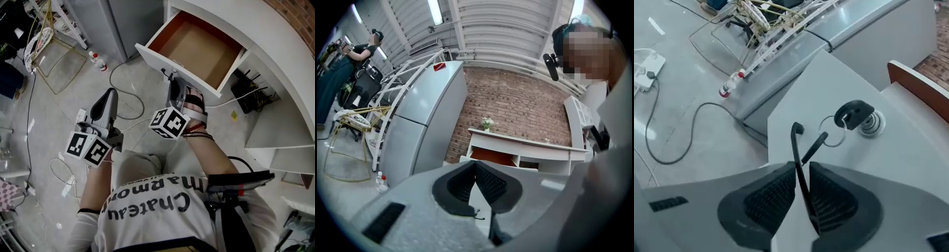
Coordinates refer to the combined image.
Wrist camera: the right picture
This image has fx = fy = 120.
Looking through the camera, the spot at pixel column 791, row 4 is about 115.4 cm away.
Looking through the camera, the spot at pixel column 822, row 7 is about 68.6 cm away.
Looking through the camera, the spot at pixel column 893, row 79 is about 25.5 cm away.
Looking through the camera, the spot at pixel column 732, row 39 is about 128.3 cm away.
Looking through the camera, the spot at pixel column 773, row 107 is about 71.5 cm away.
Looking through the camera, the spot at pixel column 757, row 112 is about 73.0 cm away.
